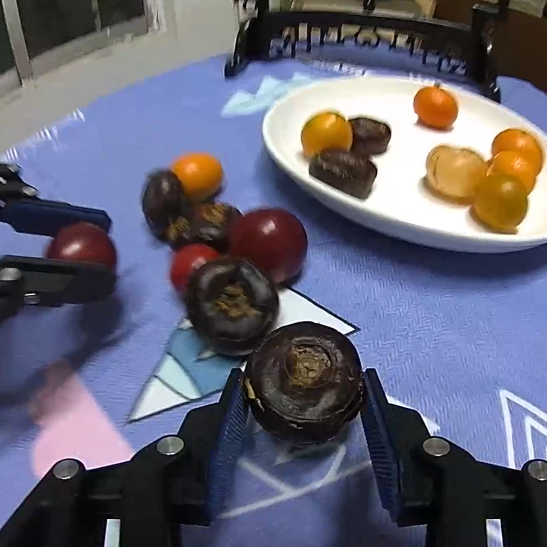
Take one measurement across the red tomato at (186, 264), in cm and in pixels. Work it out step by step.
Real span ≈ 2.5 cm
Edge pixels: (170, 281), (206, 245)
Span in the image = sqrt((206 - 170)^2 + (281 - 245)^2) = 51 px
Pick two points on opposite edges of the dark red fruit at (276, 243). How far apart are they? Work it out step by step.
Real span ≈ 3.9 cm
Edge pixels: (238, 219), (304, 261)
Span in the image = sqrt((304 - 238)^2 + (261 - 219)^2) = 78 px
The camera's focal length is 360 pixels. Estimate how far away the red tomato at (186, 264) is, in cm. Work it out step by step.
Distance from the camera = focal length * real span / span in the image = 360 * 2.5 / 51 = 17.6 cm
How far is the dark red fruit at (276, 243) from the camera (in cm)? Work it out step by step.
Distance from the camera = focal length * real span / span in the image = 360 * 3.9 / 78 = 18.0 cm
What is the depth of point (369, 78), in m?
0.32
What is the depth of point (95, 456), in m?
0.12
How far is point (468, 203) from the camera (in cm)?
22.3
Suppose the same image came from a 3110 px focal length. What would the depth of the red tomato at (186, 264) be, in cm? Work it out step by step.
Distance from the camera = focal length * real span / span in the image = 3110 * 2.5 / 51 = 152.5 cm
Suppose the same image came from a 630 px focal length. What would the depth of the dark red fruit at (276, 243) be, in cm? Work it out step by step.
Distance from the camera = focal length * real span / span in the image = 630 * 3.9 / 78 = 31.5 cm
